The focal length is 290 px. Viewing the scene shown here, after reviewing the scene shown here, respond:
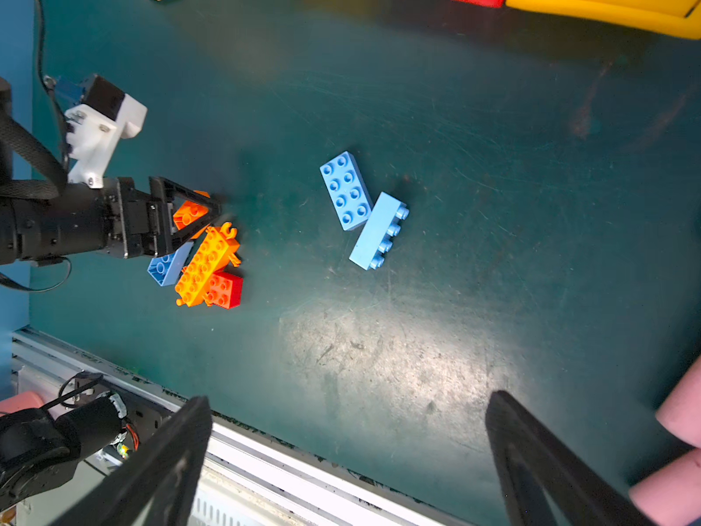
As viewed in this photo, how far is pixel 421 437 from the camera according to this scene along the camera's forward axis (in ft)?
0.964

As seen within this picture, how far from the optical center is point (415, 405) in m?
0.293

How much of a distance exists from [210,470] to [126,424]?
0.139 metres

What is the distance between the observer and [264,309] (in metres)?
0.343

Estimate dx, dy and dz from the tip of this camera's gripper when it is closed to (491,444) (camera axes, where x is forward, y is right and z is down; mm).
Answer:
(1, 50, 9)

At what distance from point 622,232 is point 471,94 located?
0.503 feet

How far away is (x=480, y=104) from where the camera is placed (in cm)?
25.1

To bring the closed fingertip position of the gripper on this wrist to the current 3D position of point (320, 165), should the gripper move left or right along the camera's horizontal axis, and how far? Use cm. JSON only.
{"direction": "left", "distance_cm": 2.7}

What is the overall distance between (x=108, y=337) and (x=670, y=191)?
659mm

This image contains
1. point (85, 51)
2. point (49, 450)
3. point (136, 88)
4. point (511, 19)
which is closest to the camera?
point (511, 19)

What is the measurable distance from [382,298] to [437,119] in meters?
0.163

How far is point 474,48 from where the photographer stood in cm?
24.8

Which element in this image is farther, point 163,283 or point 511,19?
point 163,283

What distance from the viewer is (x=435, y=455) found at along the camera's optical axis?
0.955 feet

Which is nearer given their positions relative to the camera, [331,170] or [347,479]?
[331,170]

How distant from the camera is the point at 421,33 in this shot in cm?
26.0

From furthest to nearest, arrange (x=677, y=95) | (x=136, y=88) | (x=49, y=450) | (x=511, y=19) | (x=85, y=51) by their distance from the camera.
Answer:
(x=85, y=51) → (x=136, y=88) → (x=49, y=450) → (x=511, y=19) → (x=677, y=95)

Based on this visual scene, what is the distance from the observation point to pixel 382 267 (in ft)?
0.957

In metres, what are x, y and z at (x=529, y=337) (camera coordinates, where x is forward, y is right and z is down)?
(0.256, 0.148, 0.057)

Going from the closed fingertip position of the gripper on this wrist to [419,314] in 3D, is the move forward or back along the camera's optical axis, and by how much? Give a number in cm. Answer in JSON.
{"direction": "forward", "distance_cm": 18.7}

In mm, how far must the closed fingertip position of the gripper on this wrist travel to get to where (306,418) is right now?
268

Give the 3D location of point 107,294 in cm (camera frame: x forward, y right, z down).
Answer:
(43.6, -37.1, 4.4)

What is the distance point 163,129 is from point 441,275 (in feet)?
1.278

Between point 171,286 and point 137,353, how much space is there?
121 millimetres

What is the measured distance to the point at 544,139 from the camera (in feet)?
0.782

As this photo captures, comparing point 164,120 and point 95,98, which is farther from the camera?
point 164,120

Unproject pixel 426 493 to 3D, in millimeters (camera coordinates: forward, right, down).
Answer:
(297, 71, 204)
